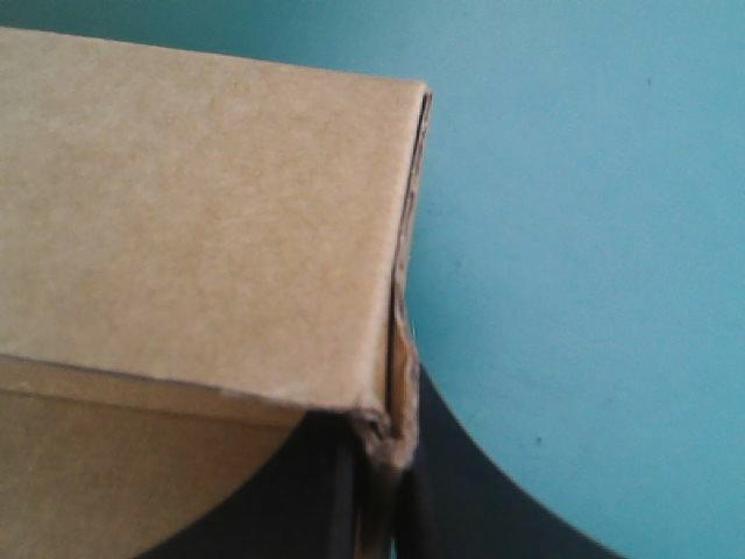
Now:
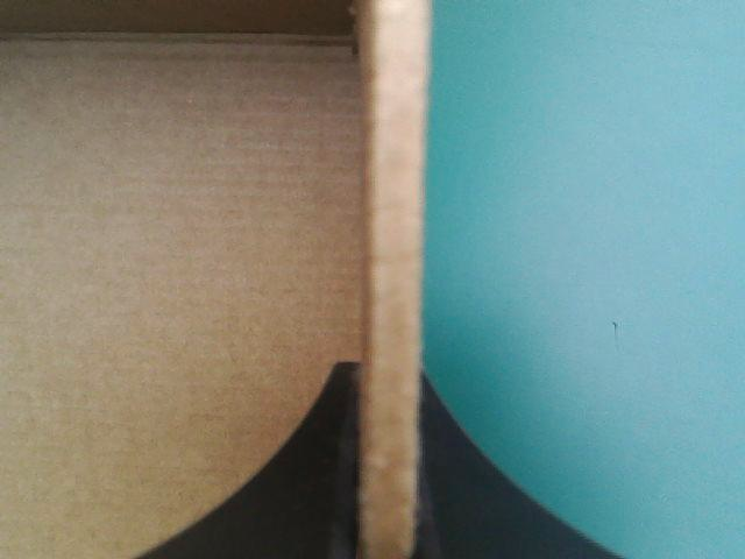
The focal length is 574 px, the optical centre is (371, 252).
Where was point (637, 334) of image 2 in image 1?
[666, 93]
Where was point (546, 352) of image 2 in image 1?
[571, 106]
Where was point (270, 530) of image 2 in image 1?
on the gripper
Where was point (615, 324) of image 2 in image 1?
[645, 80]
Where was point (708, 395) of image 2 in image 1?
[722, 157]
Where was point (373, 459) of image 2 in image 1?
moved
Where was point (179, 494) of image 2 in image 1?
[297, 181]
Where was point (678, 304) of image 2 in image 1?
[711, 64]
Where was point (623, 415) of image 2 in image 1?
[639, 173]
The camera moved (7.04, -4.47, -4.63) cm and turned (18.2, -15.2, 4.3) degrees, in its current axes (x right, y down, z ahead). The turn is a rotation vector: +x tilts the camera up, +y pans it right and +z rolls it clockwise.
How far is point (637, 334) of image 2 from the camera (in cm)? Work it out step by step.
Match in image 1: (666, 93)
Lens distortion: small
Without the rotation = (666, 93) rotated by (-18.2, 15.2, -4.3) degrees = (865, 237)
Parallax in x = 865 - 637 = 228 px
Pixels from centre = 865 - 371 = 494 px
Depth = (focal length × move right - pixels from centre × move ahead) / parallax = (574 × 7.04 - 494 × (-4.63)) / 228 = (4040.96 - (-2287.22)) / 228 = 6328.18 / 228 = 27.8 cm
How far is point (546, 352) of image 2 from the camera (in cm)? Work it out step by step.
Match in image 1: (571, 106)
Lens distortion: small
Without the rotation = (571, 106) rotated by (-18.2, 15.2, -4.3) degrees = (747, 263)
Parallax in x = 747 - 546 = 201 px
Pixels from centre = 747 - 371 = 376 px
Depth = (focal length × move right - pixels from centre × move ahead) / parallax = (574 × 7.04 - 376 × (-4.63)) / 201 = (4040.96 - (-1740.88)) / 201 = 5781.84 / 201 = 28.8 cm
